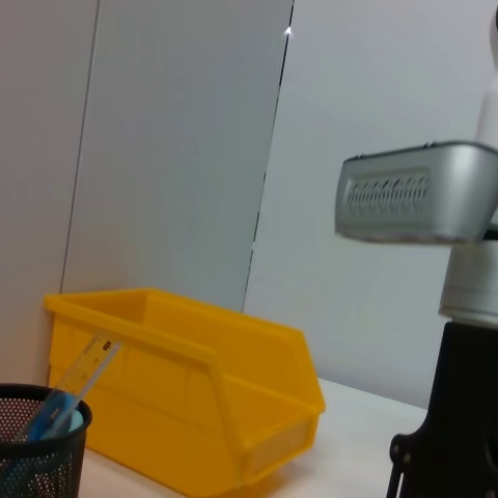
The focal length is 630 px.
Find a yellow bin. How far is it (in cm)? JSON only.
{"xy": [189, 385], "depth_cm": 46.4}
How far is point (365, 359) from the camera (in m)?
0.856
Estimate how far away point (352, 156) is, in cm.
85.1
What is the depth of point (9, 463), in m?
0.300
